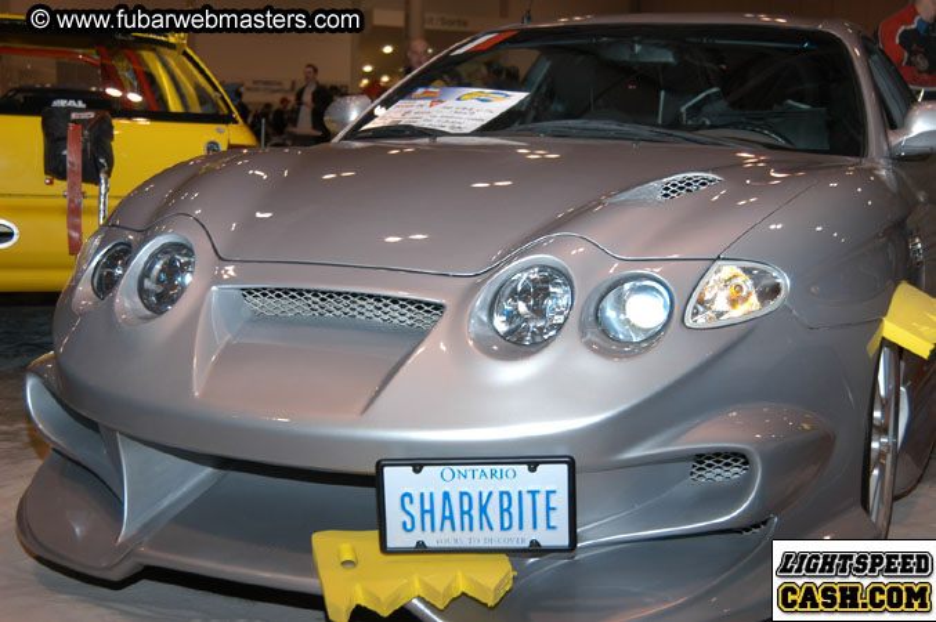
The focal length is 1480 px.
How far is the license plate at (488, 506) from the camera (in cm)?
233.5
